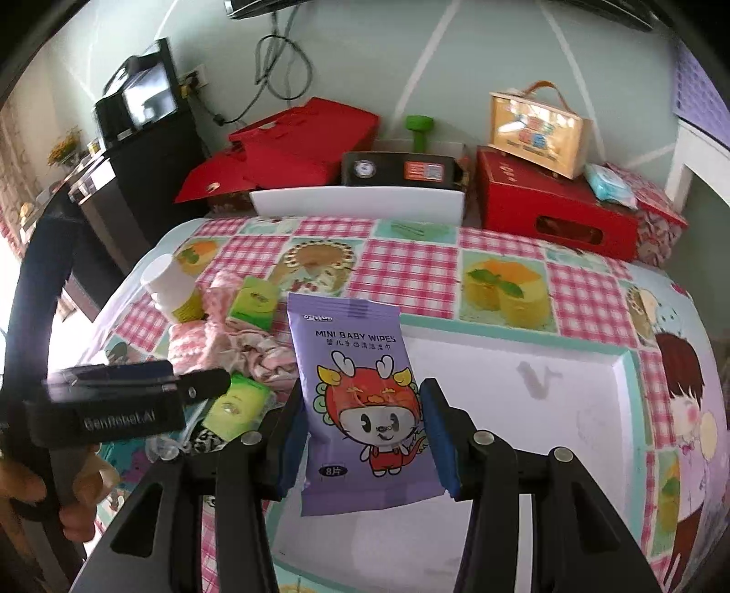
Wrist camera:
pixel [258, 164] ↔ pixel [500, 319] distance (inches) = 19.3
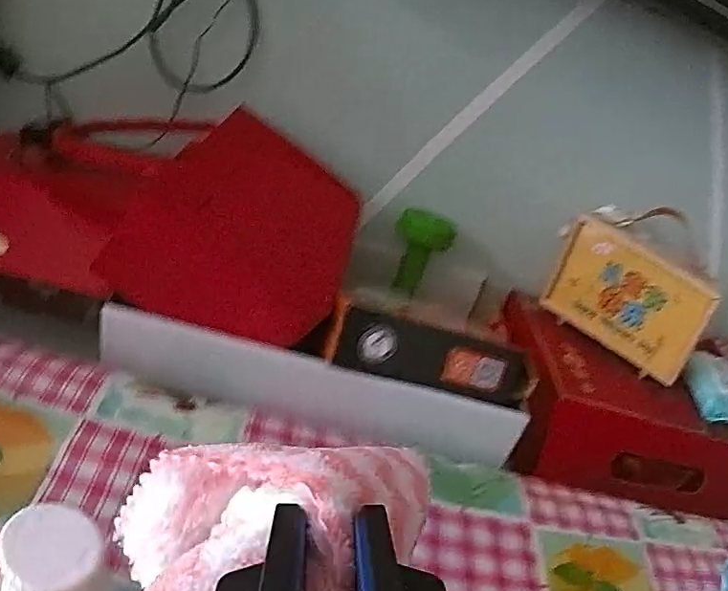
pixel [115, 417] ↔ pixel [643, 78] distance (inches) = 28.4
